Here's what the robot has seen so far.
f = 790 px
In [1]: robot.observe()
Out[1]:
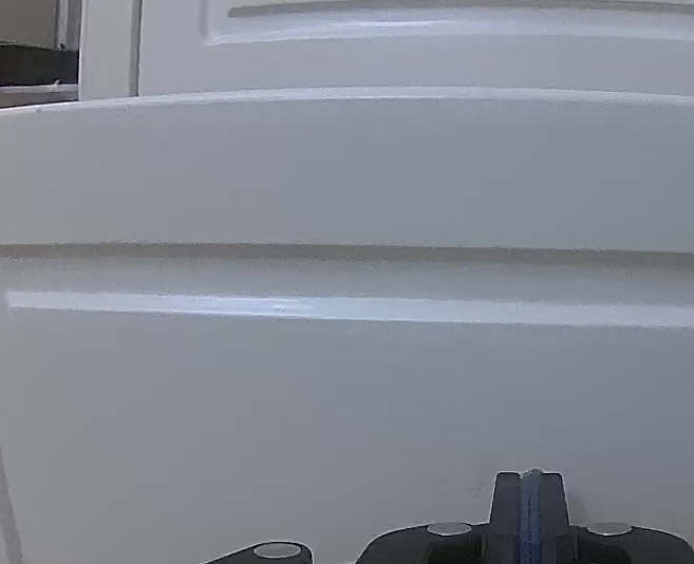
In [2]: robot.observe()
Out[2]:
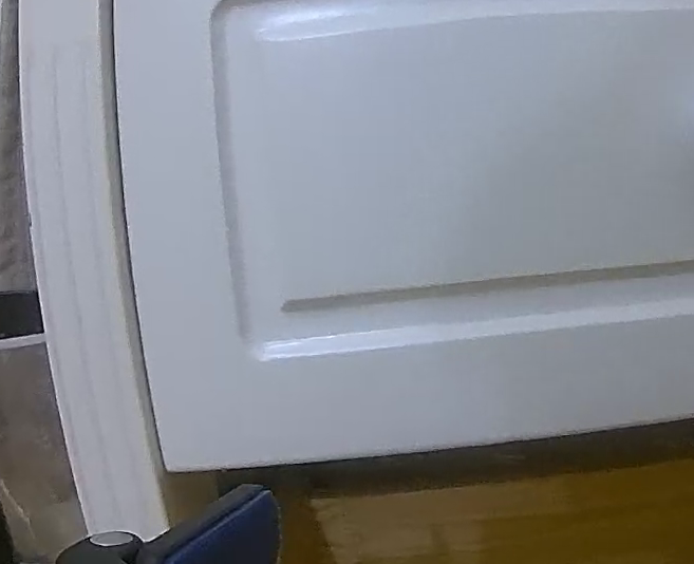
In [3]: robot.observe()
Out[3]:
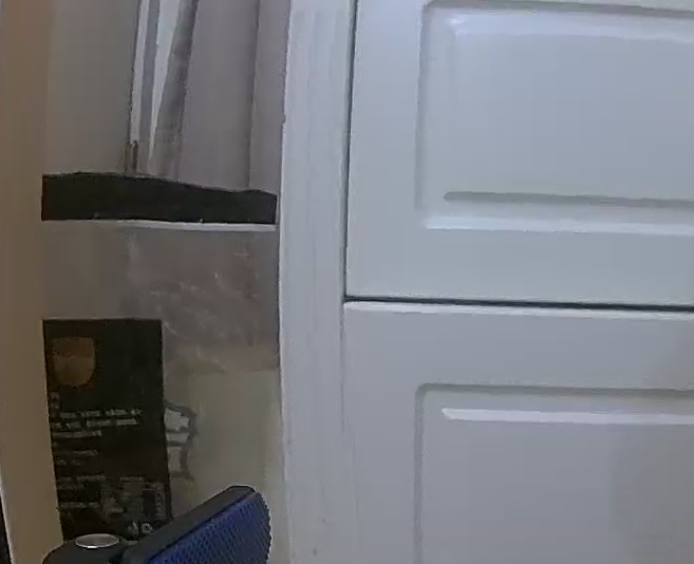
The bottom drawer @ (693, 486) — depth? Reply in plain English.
Close to 14.0 inches.
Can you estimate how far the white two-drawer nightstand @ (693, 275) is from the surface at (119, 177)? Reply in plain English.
~14.3 inches
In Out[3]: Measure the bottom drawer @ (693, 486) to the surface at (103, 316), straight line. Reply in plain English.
Around 15.9 inches.
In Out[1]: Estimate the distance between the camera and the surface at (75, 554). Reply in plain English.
8.5 inches or so.
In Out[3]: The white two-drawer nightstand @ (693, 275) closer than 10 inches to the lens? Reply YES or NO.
NO
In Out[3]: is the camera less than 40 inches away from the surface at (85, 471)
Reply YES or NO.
YES
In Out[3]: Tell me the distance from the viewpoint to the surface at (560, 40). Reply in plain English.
Roughly 14.5 inches.
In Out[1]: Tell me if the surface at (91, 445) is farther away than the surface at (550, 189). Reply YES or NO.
YES
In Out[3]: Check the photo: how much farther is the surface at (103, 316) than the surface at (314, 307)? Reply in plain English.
6.0 inches farther.
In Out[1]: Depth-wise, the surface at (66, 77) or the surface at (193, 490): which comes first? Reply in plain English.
Pretty sure it's the surface at (193, 490).
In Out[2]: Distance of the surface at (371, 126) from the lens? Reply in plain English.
Approximately 9.4 inches.
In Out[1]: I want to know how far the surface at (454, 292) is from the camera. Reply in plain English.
Approximately 7.1 inches.
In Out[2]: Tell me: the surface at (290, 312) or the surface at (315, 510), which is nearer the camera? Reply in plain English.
The surface at (290, 312), I think.
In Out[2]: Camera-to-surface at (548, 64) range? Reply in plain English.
The camera is 9.1 inches from the surface at (548, 64).
